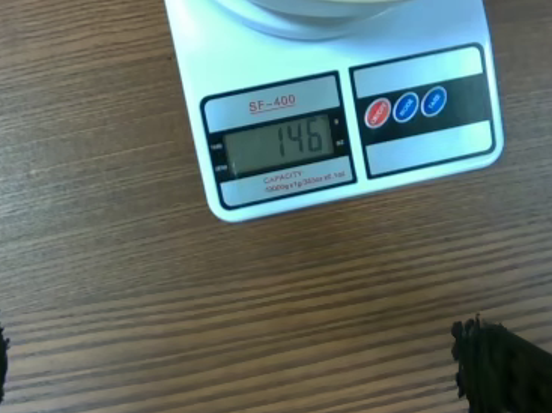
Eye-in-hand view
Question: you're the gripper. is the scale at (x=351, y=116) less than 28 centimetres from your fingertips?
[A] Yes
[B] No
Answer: A

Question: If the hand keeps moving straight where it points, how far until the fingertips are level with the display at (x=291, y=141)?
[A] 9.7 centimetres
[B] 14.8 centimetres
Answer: B

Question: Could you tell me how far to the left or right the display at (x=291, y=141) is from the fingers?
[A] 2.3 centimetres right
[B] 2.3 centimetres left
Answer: A

